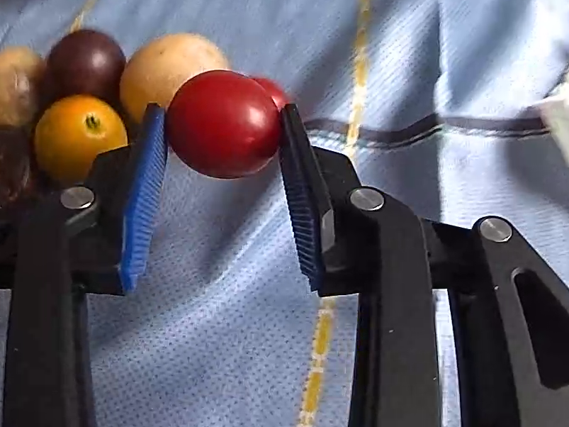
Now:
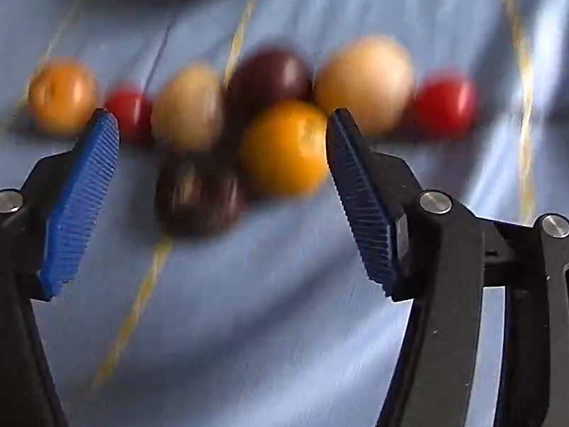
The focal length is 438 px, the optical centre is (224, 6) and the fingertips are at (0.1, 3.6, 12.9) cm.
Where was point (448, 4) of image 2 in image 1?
[296, 2]
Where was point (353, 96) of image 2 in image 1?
[149, 89]
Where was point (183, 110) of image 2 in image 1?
out of view
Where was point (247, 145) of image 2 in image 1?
[39, 128]
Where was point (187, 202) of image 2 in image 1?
out of view
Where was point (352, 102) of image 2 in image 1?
[148, 96]
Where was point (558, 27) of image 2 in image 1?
[413, 36]
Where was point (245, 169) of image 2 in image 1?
[35, 152]
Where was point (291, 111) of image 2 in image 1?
[84, 99]
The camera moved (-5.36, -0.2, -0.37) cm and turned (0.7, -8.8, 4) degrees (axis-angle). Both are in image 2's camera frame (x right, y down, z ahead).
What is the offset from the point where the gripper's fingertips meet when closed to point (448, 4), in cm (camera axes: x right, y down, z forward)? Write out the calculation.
In image 1: (296, 2)
Lens distortion: too large to triangulate
Depth by eye ≈ 22.1 cm
Right of the camera ≈ 12.5 cm
Down from the camera ≈ -0.1 cm
Offset = (right, down, depth) − fingertips = (12.5, -0.1, 22.1) − (0.1, 3.6, 12.9) = (12.4, -3.7, 9.2) cm
Between the fingers? no
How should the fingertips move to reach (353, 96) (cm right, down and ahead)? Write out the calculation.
In image 1: (149, 89)
Lens distortion: small
Corrected for the turn = (149, 89) rotated by (-0.7, 8.8, -4) degrees = (223, 96)
Shift in x = 223 − 353 = -130 px
Pixels from centre = 223 − 224 = -1 px
Depth = (focal length × move right − pixels from centre × move ahead) ÷ shift = (438 × (-5.36) − (-1) × (-0.37)) ÷ (-130) = (-2347.68 − 0.37) ÷ (-130) = -2348.05 ÷ (-130) = 18.1 cm
Right of the camera ≈ 5.6 cm
Down from the camera ≈ 3.9 cm
Offset = (right, down, depth) − fingertips = (5.6, 3.9, 18.1) − (0.1, 3.6, 12.9) = (5.5, 0.3, 5.2) cm
Between the fingers? no
